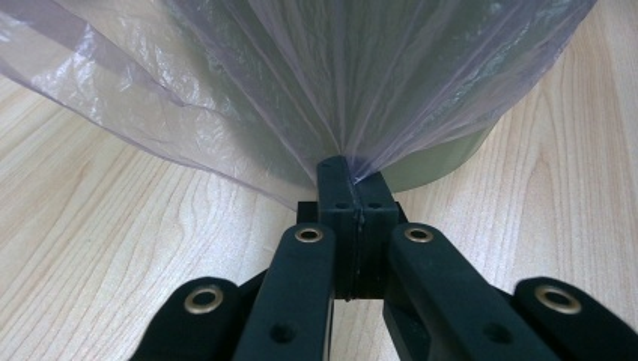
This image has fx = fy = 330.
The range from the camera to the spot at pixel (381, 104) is 96 mm.
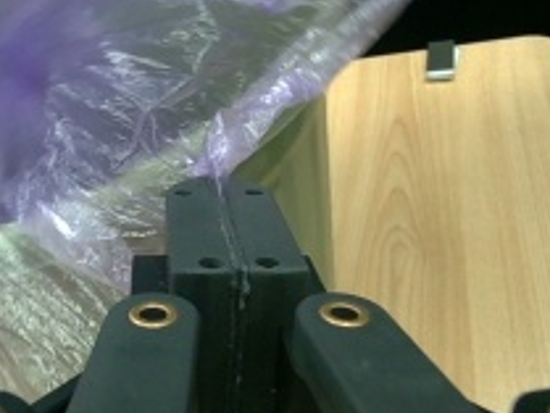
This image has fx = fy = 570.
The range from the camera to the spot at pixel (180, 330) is 70 mm.
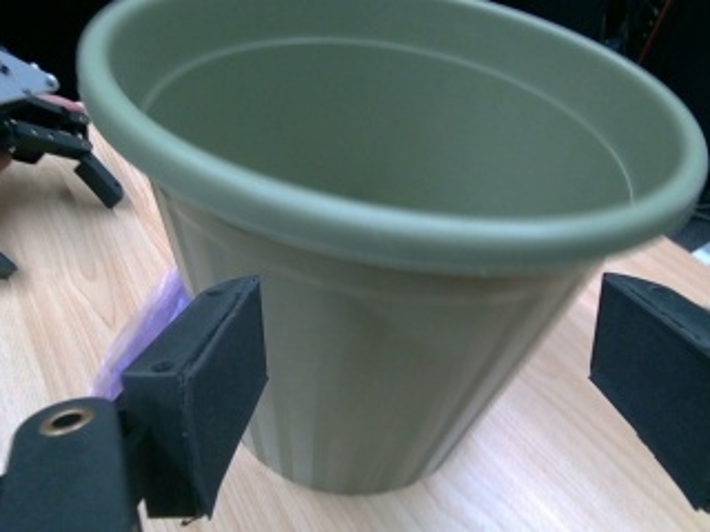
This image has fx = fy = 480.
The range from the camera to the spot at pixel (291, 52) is 231 mm.
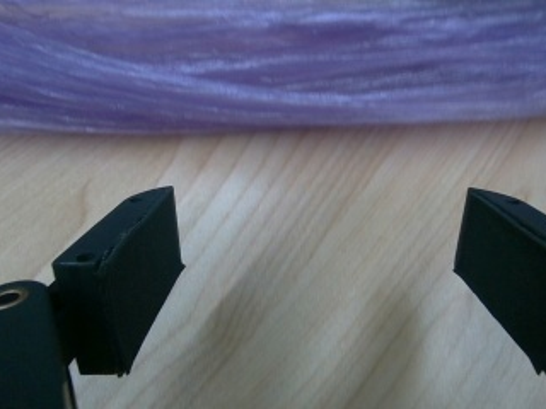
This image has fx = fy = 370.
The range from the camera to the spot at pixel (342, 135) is 150 mm.
